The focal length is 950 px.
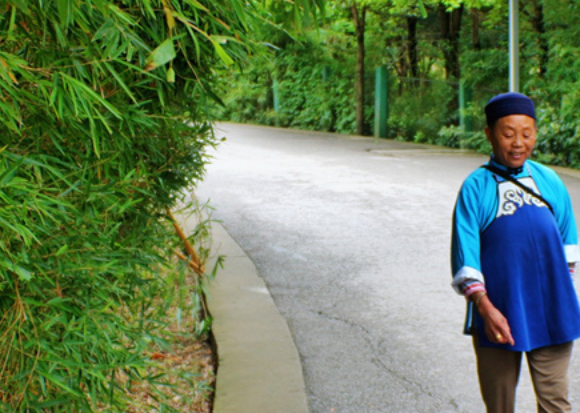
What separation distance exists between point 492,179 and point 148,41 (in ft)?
4.89

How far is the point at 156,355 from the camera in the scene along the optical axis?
18.2 ft

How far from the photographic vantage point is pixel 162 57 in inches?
112

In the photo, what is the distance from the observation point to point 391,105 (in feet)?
83.2

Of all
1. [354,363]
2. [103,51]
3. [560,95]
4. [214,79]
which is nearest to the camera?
[103,51]

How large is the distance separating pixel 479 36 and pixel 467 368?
20.4 metres

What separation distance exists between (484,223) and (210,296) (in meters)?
3.43

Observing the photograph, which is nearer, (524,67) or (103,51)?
(103,51)

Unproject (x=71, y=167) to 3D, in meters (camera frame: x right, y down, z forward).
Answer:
(-0.70, -0.13, 3.09)

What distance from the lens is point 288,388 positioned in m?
5.12

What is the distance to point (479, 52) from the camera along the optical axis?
2258 cm

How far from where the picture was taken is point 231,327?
6.29 m

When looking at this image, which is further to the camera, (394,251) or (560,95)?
(560,95)

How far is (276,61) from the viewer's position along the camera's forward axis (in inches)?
1240

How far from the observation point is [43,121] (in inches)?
118

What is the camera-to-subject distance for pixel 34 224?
259 cm

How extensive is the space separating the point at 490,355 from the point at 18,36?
221 centimetres

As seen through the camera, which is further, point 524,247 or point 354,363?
point 354,363

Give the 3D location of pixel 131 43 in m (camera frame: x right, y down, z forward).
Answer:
(-0.49, -0.51, 2.97)

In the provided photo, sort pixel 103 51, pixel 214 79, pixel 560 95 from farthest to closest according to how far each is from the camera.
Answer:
pixel 560 95 > pixel 214 79 > pixel 103 51

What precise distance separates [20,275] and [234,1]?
3.02ft

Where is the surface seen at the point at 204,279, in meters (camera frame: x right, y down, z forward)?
(-0.64, 0.54, 7.11)

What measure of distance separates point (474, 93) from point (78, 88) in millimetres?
19795
